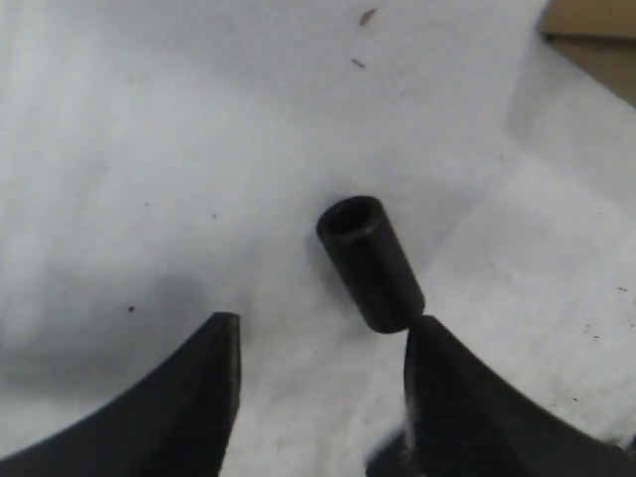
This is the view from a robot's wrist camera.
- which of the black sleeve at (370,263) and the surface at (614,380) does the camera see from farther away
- The surface at (614,380) sits farther back.
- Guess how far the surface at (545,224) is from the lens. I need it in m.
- 0.157 m, roughly.
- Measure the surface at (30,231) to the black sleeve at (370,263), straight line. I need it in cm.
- Somewhere around 7.4 cm.
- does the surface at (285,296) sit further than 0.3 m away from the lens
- no
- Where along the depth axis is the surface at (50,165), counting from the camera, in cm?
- Maybe 10.0 cm.
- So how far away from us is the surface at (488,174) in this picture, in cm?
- It's roughly 14.1 cm from the lens.
